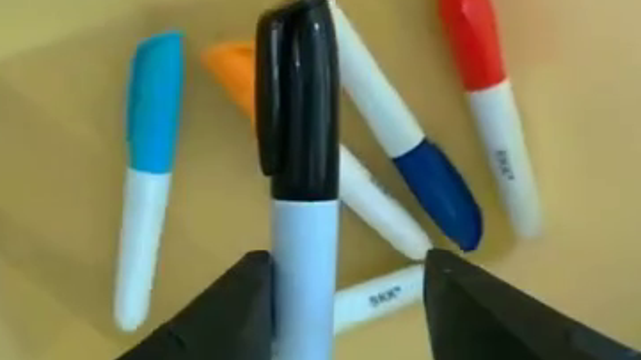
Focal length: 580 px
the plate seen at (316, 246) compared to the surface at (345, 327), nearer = no plate in this image
direct distance the surface at (427, 183)–the surface at (535, 334) (inches) = 3.9
deeper object, the surface at (633, 70) vs the surface at (350, 41) = surface at (633, 70)
